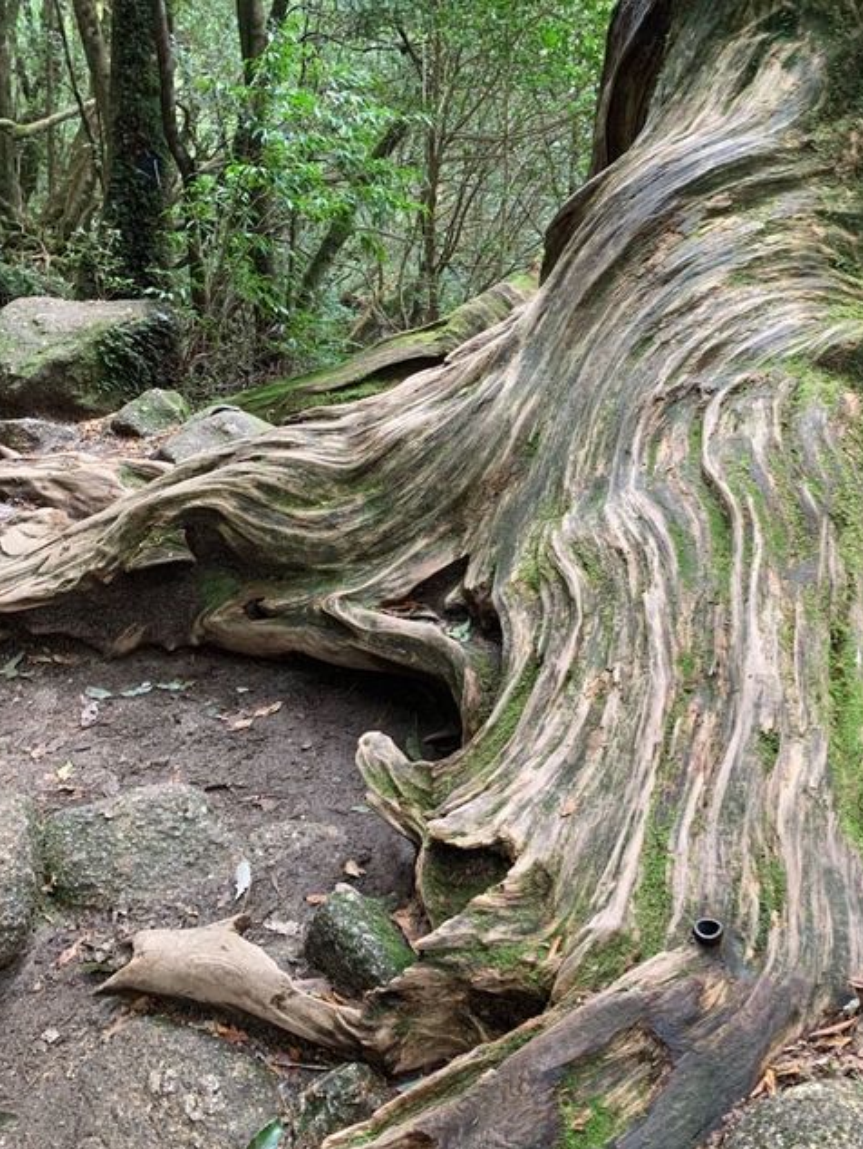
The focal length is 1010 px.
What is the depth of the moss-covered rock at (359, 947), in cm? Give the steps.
Edge pixels: (319, 902), (397, 976)
True size ≈ 29.1 cm
Size in the image = sqrt((397 - 319)^2 + (976 - 902)^2) = 108 px
Depth = focal length * true size / size in the image = 1010 * 29.1 / 108 = 272.1 cm
